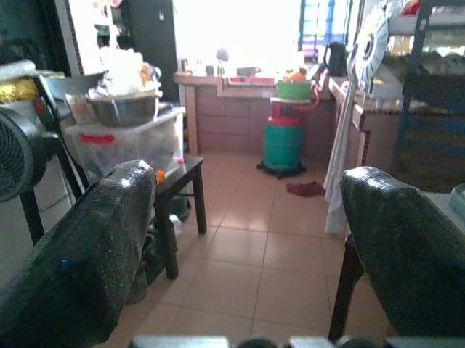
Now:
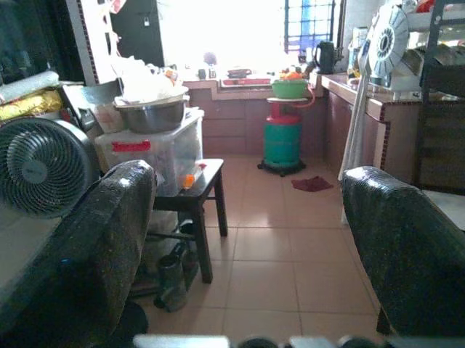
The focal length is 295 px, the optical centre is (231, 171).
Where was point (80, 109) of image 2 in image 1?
[56, 99]
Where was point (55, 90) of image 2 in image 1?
[31, 80]
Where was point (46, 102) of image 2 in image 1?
[18, 91]
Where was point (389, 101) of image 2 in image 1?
[370, 109]
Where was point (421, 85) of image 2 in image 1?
[403, 94]
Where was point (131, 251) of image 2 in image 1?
on the gripper
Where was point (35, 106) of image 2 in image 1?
[6, 94]
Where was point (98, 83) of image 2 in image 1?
[83, 74]
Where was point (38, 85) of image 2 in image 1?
[10, 74]
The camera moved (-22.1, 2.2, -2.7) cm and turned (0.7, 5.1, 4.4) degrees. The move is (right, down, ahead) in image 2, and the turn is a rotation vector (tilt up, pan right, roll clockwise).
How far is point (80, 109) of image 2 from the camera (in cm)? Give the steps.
Same point in image 1: (56, 99)
Lens distortion: small
Corrected for the turn = (56, 99) rotated by (-0.7, -5.1, -4.4) degrees = (14, 114)
Parallax in x = 14 - 80 = -66 px
Pixels from centre = 14 - 231 = -217 px
Depth = (focal length * move right - pixels from centre * move ahead) / parallax = (295 * (-22.1) - (-217) * (-2.7)) / (-66) = (-6519.5 - 585.9) / (-66) = -7105.4 / (-66) = 107.7 cm
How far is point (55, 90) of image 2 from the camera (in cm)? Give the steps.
Same point in image 1: (31, 80)
Lens distortion: small
Corrected for the turn = (31, 80) rotated by (-0.7, -5.1, -4.4) degrees = (-16, 95)
Parallax in x = -16 - 55 = -71 px
Pixels from centre = -16 - 231 = -247 px
Depth = (focal length * move right - pixels from centre * move ahead) / parallax = (295 * (-22.1) - (-247) * (-2.7)) / (-71) = (-6519.5 - 666.9) / (-71) = -7186.4 / (-71) = 101.2 cm
